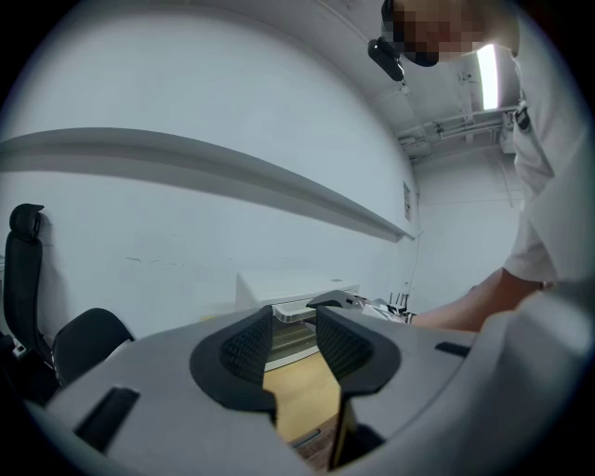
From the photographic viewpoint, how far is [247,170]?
0.67m

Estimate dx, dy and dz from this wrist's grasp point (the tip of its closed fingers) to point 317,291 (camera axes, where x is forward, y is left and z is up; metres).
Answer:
(0.299, -0.053, -0.108)

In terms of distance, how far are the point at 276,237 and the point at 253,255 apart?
0.17 meters

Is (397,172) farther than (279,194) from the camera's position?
Yes

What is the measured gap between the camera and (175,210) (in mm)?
499

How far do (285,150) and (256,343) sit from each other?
755mm

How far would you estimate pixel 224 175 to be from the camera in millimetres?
619

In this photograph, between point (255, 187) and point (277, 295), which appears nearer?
point (277, 295)

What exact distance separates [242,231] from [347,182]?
762 mm

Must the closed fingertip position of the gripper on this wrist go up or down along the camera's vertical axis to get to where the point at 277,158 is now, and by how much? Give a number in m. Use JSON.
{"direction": "up", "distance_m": 0.434}

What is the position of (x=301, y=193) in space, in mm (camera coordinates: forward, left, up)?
(897, -27, 296)

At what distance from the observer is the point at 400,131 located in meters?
1.69

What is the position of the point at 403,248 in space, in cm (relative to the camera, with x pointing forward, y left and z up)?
(204.2, -180.5, -17.1)

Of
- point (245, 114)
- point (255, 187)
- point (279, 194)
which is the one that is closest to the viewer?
point (245, 114)

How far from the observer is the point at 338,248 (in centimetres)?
112.2

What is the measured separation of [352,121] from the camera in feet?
3.31

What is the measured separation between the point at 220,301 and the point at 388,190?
5.942 ft

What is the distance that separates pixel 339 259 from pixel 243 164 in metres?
0.97

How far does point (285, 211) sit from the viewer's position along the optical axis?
0.83 meters

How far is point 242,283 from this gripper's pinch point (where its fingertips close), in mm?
392

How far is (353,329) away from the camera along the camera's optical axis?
0.237 feet

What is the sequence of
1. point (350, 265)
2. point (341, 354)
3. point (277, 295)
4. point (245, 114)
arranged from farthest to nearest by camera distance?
1. point (350, 265)
2. point (245, 114)
3. point (277, 295)
4. point (341, 354)

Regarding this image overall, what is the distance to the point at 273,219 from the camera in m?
0.79

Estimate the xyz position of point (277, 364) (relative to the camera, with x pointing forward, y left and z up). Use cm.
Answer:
(35.1, 6.3, -39.9)

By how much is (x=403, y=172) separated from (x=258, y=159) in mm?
2391

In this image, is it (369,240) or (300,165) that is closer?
(300,165)

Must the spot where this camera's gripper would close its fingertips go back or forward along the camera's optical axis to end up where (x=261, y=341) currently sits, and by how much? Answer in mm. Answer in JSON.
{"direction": "back", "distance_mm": 19}
